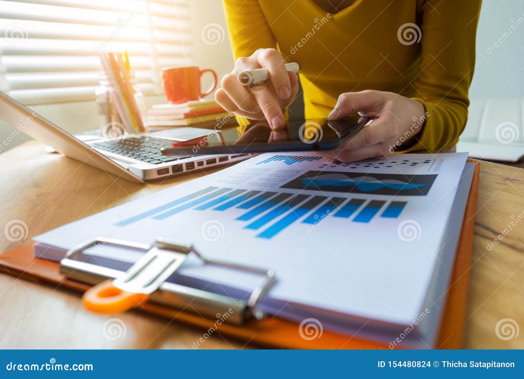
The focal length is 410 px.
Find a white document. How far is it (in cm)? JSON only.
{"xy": [305, 231], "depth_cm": 22.6}
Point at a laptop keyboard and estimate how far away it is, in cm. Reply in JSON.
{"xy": [139, 148], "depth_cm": 46.1}
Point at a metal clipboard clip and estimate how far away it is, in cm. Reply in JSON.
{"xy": [156, 281], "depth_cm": 19.3}
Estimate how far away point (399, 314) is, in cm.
16.7
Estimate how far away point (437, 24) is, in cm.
46.2
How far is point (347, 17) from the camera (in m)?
0.533
